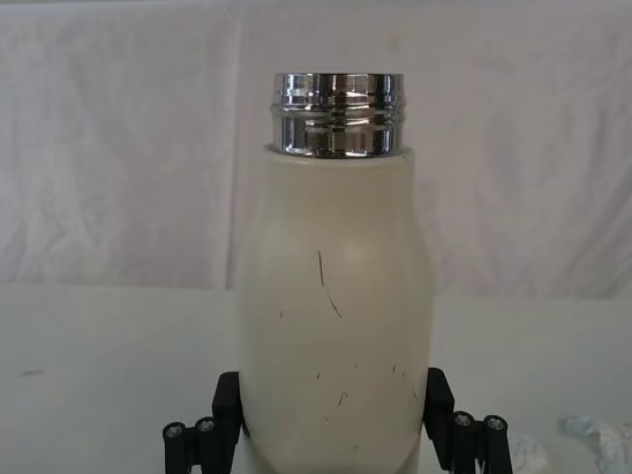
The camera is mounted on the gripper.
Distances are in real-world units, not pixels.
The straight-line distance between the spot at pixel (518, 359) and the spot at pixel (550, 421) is 7.6 cm.
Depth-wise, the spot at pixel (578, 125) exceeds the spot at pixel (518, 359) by 10.3 cm.
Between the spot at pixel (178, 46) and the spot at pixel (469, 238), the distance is 39.1 cm.
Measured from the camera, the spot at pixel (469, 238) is 53.3 cm away.
